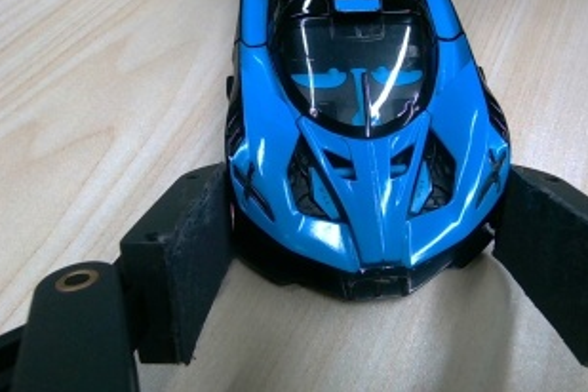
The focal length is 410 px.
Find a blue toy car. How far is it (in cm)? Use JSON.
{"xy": [370, 153], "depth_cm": 8.3}
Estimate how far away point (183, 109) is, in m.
0.128
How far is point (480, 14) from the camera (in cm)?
15.4
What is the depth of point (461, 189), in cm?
8.1
